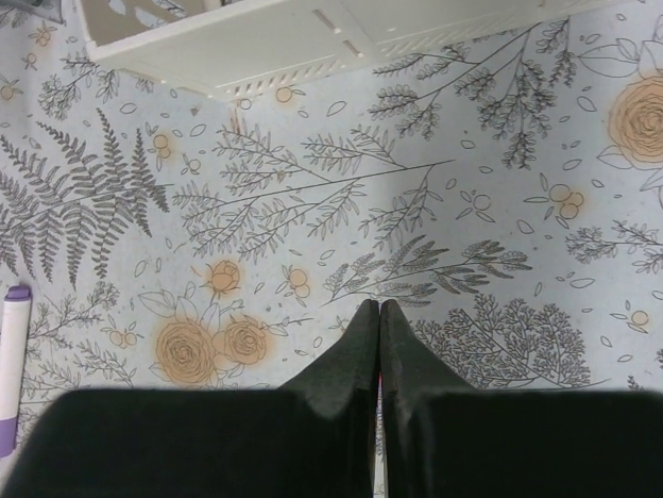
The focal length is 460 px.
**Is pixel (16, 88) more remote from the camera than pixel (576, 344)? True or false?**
true

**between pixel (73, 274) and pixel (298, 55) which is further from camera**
pixel (73, 274)

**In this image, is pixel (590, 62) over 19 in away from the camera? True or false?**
false

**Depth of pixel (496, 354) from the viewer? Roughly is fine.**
9 in

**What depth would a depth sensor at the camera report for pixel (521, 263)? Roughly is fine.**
9 in

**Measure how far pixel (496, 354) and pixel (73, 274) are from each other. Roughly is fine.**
10 in

